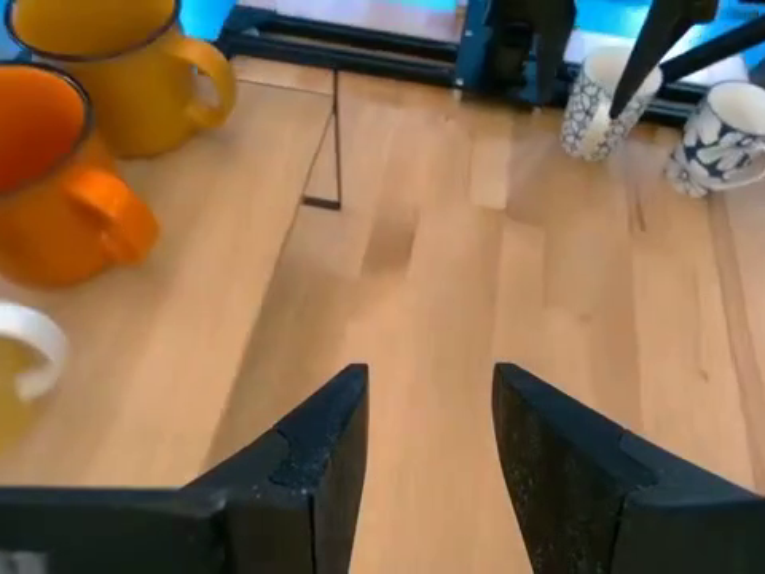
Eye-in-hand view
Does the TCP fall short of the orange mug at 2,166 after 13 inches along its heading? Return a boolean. False
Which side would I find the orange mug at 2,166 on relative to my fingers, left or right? Left
